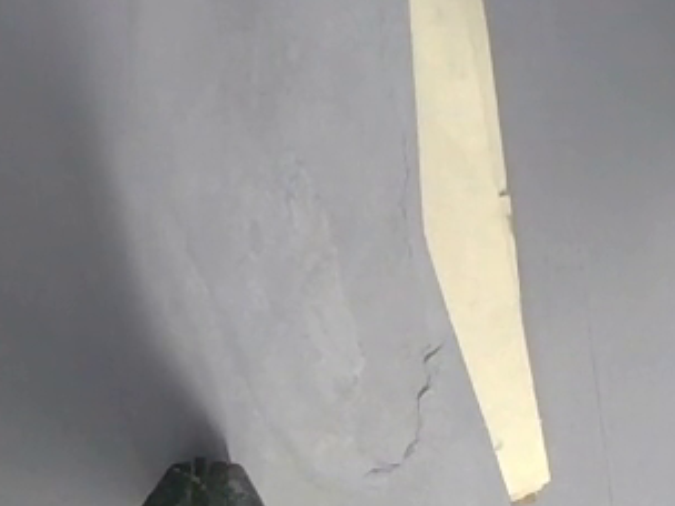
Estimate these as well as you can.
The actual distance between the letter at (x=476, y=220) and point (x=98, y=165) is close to 0.060 m.
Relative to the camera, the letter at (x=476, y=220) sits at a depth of 0.155 m.
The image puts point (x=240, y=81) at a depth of 0.134 m.
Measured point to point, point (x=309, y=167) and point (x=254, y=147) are 0.009 m apart.
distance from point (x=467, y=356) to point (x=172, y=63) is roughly 0.068 m
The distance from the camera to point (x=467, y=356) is 0.161 m.
